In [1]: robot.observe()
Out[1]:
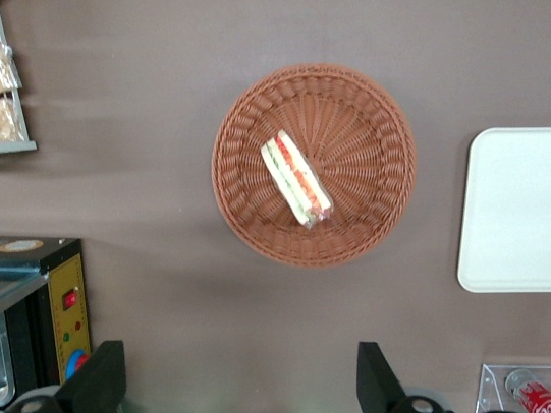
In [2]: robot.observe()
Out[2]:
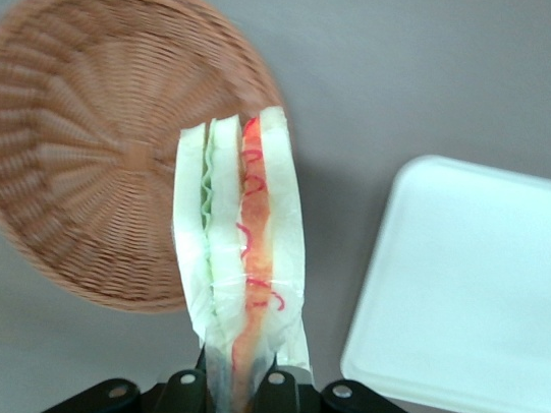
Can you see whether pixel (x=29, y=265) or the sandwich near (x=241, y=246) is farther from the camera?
Pixel (x=29, y=265)
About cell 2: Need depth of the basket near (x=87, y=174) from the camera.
38.9 cm
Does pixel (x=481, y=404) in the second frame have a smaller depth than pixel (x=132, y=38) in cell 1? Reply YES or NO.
YES
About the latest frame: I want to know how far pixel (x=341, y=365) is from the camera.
43.2 cm
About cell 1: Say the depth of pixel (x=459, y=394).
69.4 cm
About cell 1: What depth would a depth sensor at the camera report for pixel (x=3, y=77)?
57.3 cm
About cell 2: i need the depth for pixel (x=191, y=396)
10.7 cm
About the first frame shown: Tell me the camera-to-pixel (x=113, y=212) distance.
64.6 cm
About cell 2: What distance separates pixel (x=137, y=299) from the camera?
38.3 cm
